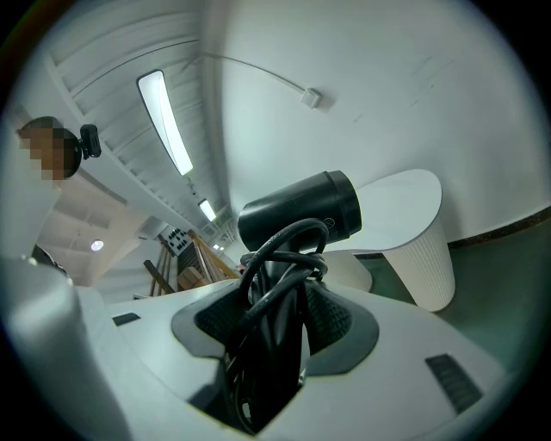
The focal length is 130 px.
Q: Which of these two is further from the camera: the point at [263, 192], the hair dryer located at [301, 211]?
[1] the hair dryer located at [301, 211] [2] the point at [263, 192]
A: [2]
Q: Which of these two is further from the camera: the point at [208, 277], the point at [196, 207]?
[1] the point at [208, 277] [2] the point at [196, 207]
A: [2]
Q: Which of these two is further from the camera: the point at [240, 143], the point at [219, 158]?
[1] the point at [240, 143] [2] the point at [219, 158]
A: [2]
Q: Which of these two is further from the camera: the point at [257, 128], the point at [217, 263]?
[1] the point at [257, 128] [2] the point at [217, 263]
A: [2]
